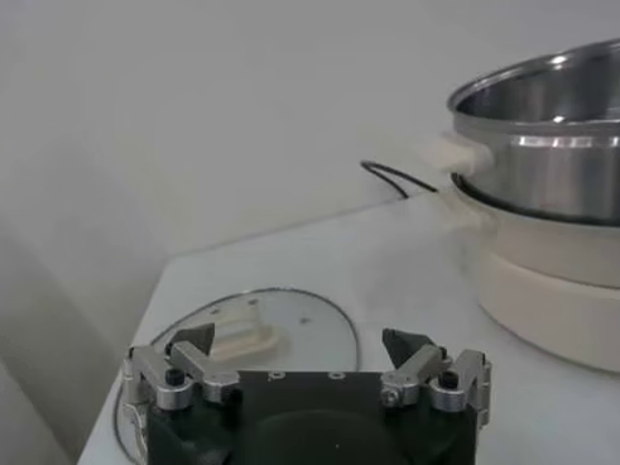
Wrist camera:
**Question:** Check: the spot at pixel x=159, y=172 nearer than 1 m to camera?
**Answer:** yes

**Question:** Of the spot at pixel x=29, y=358 and the spot at pixel x=239, y=120, which has the smaller depth?
**Answer:** the spot at pixel x=239, y=120

**Question:** Tell me which of the spot at pixel x=76, y=364 and the spot at pixel x=363, y=71 sits nearer to the lens.
**Answer:** the spot at pixel x=363, y=71

